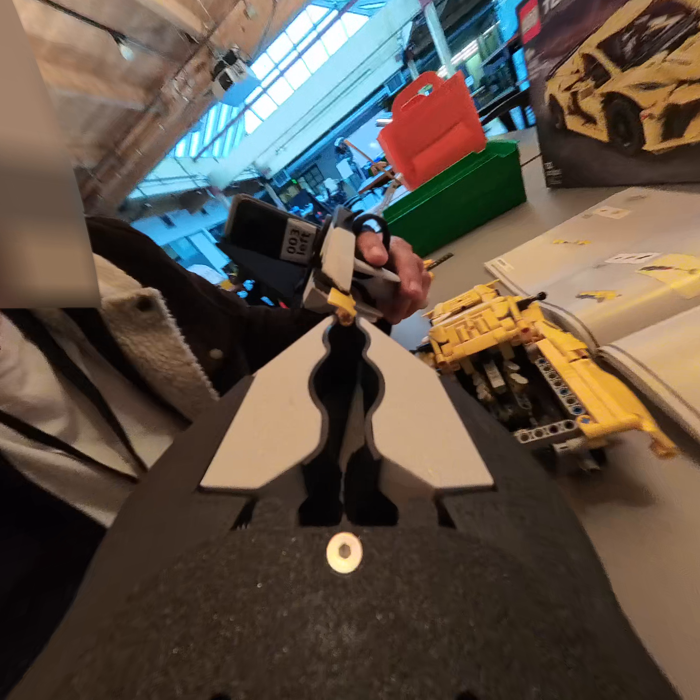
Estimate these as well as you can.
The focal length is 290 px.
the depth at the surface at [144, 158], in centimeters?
451.9 cm

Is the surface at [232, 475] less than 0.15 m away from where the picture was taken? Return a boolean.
true

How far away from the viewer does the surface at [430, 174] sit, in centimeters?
102.8 cm

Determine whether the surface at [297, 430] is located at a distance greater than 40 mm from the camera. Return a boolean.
true

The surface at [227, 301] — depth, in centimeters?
45.3 cm

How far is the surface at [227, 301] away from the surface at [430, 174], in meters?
0.918 m

